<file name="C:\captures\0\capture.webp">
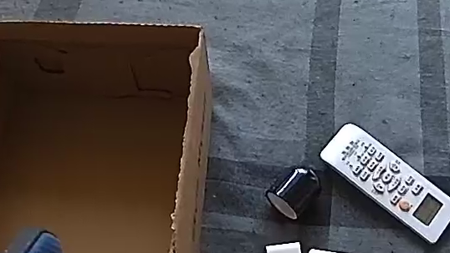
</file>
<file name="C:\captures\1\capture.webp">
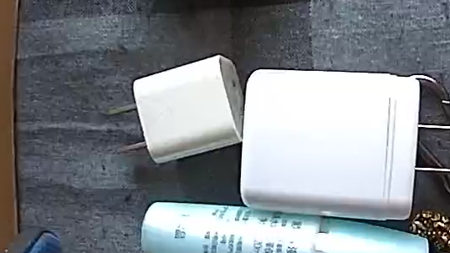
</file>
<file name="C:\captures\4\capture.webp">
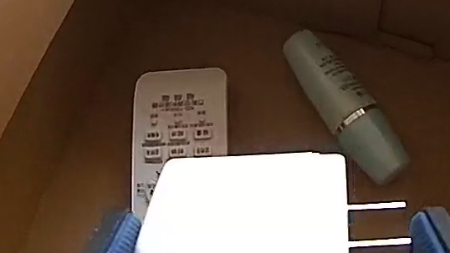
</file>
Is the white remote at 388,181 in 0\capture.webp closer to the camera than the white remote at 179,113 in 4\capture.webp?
no
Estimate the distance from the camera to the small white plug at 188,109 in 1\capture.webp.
15.1 cm
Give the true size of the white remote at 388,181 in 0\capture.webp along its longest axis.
13.7 cm
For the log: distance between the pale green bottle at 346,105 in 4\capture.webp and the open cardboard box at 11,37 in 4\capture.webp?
15.4 cm
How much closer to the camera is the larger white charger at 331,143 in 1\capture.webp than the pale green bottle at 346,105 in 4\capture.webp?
9.9 cm
